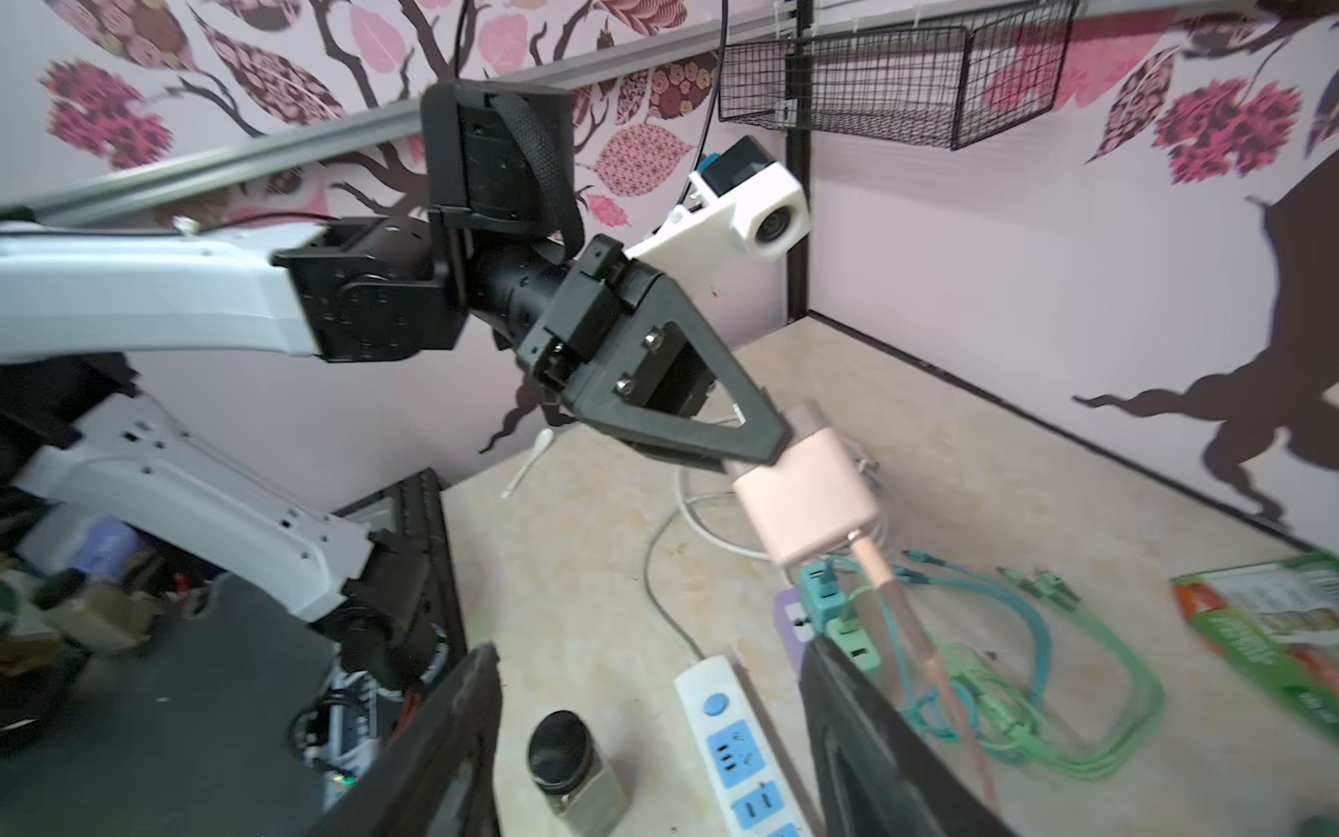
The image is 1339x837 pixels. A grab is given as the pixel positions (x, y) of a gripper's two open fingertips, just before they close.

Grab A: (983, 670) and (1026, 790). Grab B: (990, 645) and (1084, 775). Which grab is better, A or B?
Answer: A

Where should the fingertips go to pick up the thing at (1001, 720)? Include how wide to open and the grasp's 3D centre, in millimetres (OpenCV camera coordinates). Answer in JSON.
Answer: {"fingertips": [[956, 725], [1086, 747]], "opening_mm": 82, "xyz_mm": [276, 237, 351]}

